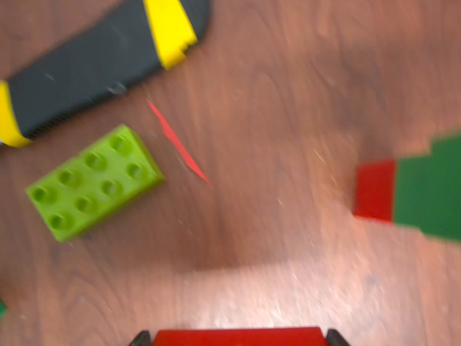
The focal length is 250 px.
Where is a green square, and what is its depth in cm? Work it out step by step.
Position in the image: (114, 170)
Edges: (42, 217), (146, 150)
Apparent span = √((146 − 42)² + (217 − 150)²) = 124 px
Real span ≈ 6.6 cm
Distance = focal length × real span / apparent span = 250 × 6.6 / 124 = 13.3 cm
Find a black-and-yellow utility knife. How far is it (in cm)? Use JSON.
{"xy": [144, 35], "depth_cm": 13.8}
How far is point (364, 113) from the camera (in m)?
0.162
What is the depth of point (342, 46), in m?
0.160
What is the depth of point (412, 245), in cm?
16.6
